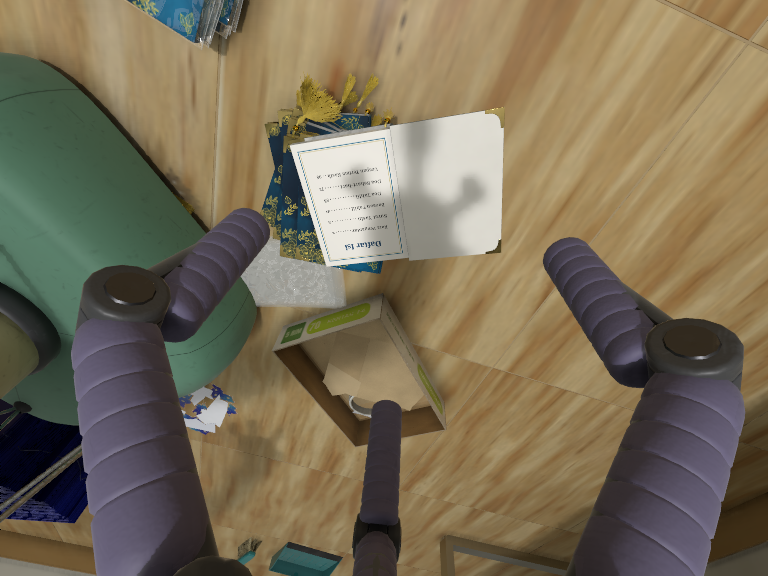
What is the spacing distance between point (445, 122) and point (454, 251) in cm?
13.8

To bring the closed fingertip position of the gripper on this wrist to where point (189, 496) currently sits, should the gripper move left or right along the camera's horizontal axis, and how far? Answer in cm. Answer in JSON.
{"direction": "left", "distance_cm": 3.4}

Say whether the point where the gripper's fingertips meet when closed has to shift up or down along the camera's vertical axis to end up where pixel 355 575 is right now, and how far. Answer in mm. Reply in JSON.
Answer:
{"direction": "down", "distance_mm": 78}

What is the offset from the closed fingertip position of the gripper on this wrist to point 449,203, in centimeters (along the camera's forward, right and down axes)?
(24.2, 6.4, -9.7)

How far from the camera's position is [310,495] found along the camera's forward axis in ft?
3.800

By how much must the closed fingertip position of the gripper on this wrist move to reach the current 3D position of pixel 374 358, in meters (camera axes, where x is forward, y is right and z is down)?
(0.614, -0.025, 0.141)

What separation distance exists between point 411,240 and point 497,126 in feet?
0.468

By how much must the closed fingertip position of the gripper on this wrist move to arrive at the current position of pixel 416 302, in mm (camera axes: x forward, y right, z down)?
(534, 56, 20)

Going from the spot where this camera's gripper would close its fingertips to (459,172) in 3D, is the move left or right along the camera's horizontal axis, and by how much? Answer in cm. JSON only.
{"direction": "right", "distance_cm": 7.0}

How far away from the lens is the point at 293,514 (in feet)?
4.115

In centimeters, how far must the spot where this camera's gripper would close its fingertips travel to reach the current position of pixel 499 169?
27.2

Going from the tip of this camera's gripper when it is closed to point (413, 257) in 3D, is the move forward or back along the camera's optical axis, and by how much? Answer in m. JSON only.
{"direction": "forward", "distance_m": 0.285}

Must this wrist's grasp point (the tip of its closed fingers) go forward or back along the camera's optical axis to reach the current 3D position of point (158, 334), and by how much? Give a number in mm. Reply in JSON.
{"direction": "back", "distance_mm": 62}

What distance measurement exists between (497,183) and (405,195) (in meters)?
0.094

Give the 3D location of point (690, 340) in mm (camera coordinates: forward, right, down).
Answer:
(65, 56, 10)

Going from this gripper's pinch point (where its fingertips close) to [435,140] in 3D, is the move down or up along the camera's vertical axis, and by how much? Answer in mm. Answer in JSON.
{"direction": "up", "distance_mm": 149}

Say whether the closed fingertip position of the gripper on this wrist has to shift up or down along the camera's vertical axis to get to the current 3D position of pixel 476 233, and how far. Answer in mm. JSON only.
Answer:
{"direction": "up", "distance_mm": 68}

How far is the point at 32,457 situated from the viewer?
0.686 m

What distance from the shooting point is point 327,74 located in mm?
458

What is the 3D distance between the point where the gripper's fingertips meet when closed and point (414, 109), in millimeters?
427
